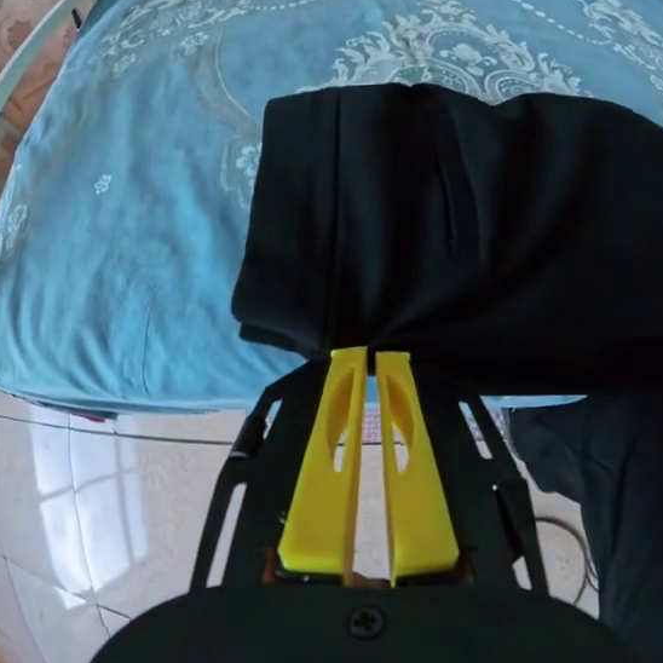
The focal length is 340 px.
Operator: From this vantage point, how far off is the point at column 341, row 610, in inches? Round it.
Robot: 2 in
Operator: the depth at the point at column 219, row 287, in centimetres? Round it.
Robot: 23 cm
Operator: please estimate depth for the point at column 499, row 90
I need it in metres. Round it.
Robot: 0.24 m
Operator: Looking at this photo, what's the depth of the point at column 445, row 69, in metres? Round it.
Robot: 0.25 m
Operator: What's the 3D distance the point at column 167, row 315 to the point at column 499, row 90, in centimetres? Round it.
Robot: 33 cm
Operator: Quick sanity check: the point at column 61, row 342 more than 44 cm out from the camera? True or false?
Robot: false
